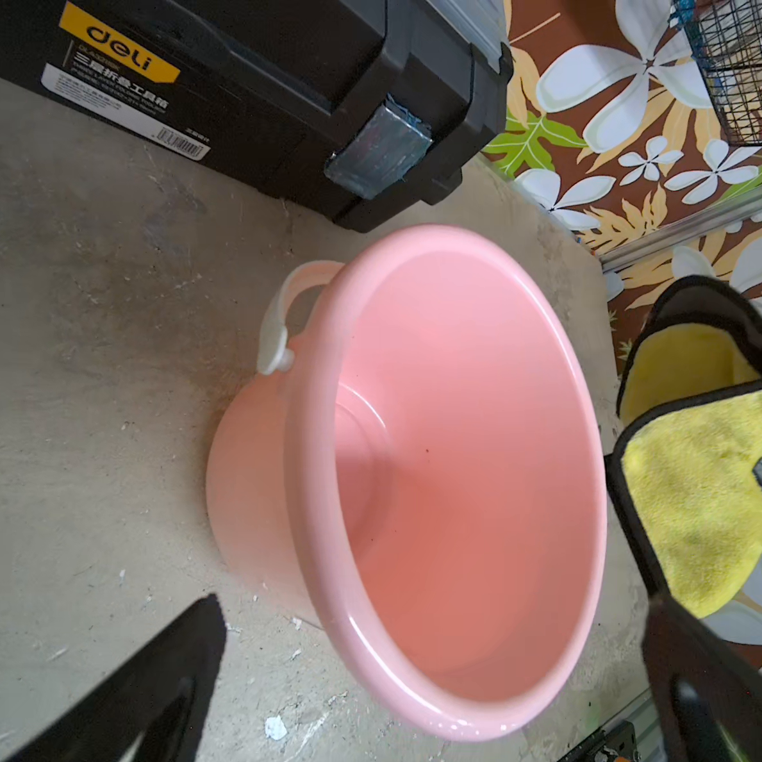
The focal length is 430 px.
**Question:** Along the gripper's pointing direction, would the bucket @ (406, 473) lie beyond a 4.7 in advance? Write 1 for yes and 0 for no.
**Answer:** 1

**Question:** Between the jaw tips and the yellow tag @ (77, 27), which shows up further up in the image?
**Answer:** the yellow tag @ (77, 27)

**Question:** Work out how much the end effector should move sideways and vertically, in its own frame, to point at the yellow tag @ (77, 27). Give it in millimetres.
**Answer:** 181 mm to the left, 138 mm up

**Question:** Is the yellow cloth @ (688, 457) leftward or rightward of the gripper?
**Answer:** right

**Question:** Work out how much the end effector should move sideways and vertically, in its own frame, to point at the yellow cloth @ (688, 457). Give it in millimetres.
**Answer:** 179 mm to the right, 99 mm down

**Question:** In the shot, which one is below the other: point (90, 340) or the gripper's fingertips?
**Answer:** the gripper's fingertips

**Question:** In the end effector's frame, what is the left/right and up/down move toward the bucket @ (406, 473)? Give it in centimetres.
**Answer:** 3 cm to the left, 14 cm down

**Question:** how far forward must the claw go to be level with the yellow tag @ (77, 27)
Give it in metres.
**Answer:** about 0.20 m

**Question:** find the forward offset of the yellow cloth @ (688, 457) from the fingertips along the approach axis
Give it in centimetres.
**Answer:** about 19 cm

